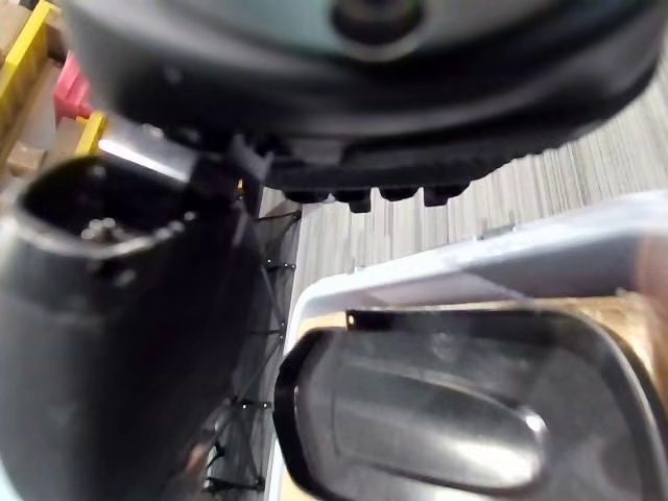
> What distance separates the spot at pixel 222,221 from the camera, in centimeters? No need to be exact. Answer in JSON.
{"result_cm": 6}
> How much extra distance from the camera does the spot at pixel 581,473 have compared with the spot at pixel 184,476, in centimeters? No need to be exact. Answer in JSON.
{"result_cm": 8}
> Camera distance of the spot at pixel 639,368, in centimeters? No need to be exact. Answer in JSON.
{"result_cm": 14}
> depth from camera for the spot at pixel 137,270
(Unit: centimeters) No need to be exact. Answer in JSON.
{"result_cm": 5}
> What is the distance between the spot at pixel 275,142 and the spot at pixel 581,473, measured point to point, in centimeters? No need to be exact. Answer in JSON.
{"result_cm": 21}
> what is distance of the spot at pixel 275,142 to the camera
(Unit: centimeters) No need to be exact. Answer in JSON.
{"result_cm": 6}
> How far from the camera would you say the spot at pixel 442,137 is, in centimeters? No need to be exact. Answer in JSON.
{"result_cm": 6}
